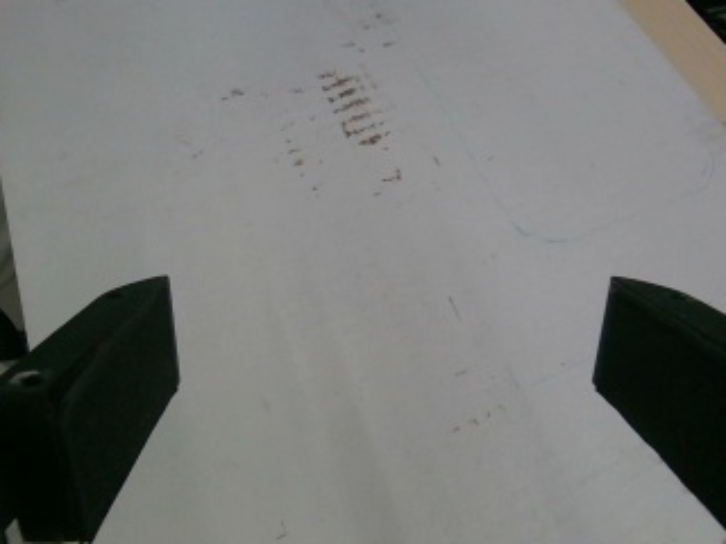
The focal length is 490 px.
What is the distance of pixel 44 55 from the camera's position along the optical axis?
345mm

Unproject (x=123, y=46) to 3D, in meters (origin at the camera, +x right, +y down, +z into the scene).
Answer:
(-0.178, -0.167, 0.355)

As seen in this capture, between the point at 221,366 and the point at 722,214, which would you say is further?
the point at 722,214

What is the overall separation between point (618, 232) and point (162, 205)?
0.988 ft

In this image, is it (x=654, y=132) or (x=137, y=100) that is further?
(x=654, y=132)

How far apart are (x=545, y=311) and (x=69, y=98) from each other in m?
0.350

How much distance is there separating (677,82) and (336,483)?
0.399m

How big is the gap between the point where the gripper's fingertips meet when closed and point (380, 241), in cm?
20.4

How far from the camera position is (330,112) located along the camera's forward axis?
351 millimetres

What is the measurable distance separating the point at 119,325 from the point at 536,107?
368 millimetres

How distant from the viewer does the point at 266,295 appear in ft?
0.958

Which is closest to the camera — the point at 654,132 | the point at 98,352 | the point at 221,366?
the point at 98,352

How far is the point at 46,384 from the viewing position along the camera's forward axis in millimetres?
60

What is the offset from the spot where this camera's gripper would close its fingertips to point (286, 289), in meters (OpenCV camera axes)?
(-0.049, 0.004, 0.183)

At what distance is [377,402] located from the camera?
0.903ft

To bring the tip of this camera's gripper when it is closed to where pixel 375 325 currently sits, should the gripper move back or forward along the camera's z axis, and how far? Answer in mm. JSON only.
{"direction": "forward", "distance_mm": 180}

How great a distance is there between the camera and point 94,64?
34.6 centimetres

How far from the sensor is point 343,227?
31.6 centimetres

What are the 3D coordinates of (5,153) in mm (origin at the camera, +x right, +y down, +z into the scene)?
(-235, -78, 311)

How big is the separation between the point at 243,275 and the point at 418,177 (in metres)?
0.135

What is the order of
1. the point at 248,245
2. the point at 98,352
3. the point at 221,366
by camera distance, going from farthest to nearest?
the point at 248,245 → the point at 221,366 → the point at 98,352

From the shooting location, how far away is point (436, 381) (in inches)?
11.17

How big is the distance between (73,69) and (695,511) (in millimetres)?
480

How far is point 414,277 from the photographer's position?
1.010ft

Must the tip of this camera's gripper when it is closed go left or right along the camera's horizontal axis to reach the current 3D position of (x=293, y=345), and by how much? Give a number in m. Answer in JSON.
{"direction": "left", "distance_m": 0.043}

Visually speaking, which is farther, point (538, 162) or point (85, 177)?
point (538, 162)

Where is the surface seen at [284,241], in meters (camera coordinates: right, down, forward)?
(-0.049, -0.019, 0.308)
